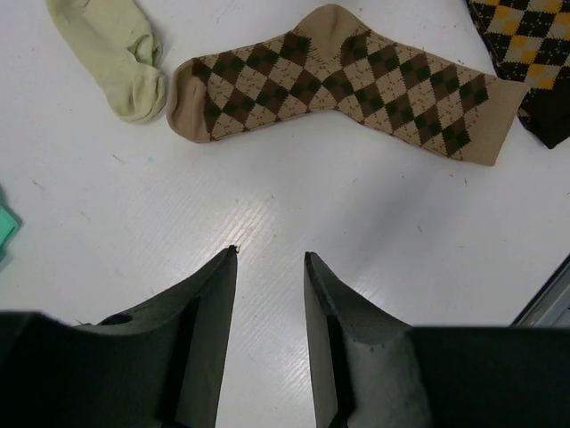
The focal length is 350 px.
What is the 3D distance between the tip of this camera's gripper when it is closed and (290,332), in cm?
19.7

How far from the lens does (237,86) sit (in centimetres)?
31.7

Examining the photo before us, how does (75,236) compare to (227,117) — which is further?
(75,236)

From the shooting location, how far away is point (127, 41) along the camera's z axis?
31.8cm

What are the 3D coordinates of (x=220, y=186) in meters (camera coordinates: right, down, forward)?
(-0.060, -0.028, 0.329)

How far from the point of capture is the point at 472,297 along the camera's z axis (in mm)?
311

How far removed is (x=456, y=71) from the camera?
0.995ft

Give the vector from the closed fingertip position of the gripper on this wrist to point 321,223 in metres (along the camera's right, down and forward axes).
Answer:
(0.040, -0.011, 0.172)

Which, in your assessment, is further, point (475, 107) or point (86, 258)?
point (86, 258)

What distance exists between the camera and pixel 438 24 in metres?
0.314

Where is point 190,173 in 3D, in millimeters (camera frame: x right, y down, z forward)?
(-89, -41, 332)

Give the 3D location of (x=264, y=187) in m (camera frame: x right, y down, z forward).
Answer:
(-0.017, -0.027, 0.326)

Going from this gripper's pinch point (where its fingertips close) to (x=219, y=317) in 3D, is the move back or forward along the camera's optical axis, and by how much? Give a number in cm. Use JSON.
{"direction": "back", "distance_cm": 3.8}

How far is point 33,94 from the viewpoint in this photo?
0.344 metres

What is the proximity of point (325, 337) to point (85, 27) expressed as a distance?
0.379 meters

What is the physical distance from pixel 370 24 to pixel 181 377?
0.340 meters

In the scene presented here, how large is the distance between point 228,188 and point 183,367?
0.264m

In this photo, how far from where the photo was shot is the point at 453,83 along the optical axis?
304 millimetres

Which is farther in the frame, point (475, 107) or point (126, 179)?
point (126, 179)

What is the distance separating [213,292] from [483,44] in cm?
34.0

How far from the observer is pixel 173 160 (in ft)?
1.093

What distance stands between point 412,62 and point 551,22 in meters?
0.119

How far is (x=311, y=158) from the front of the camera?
0.322 m

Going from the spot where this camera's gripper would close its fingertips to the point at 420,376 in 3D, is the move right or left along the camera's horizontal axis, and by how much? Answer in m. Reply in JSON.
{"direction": "right", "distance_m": 0.019}

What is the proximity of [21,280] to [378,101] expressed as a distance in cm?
38.6
